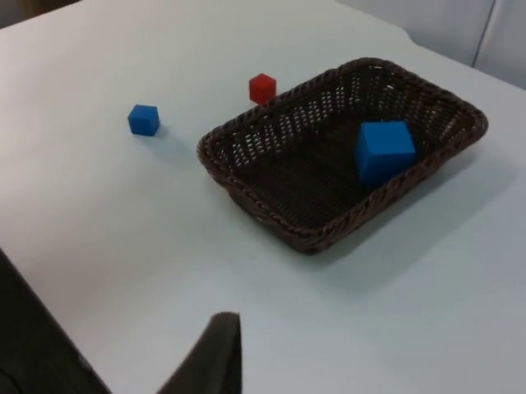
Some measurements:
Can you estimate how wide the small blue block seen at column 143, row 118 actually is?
1.6 inches

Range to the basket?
23.9 inches

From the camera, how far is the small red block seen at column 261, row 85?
27.0 inches

